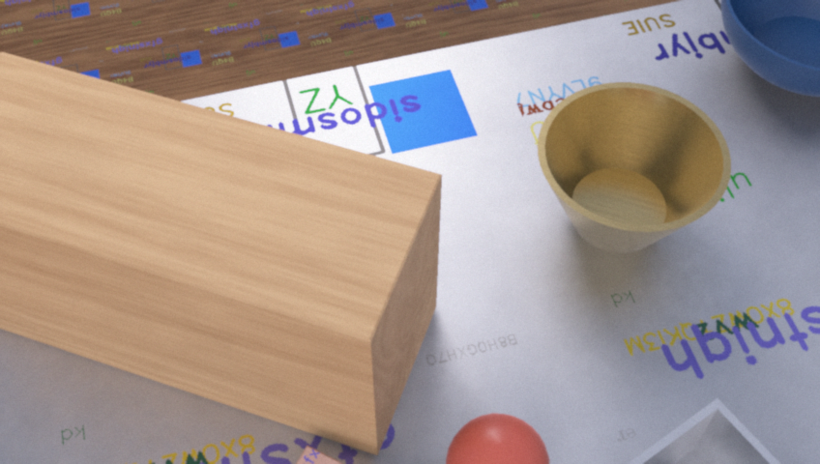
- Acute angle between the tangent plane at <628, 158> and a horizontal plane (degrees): 66 deg
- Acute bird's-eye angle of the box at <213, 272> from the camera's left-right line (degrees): 19 deg
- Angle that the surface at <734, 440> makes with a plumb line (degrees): 0 deg
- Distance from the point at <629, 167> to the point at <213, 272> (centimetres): 24.2 cm
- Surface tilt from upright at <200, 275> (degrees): 90 deg
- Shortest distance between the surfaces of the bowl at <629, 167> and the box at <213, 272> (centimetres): 6.2 cm
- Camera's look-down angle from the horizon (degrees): 55 deg
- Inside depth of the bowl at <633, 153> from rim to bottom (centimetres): 4.1 cm
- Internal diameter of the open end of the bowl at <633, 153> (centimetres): 8.3 cm
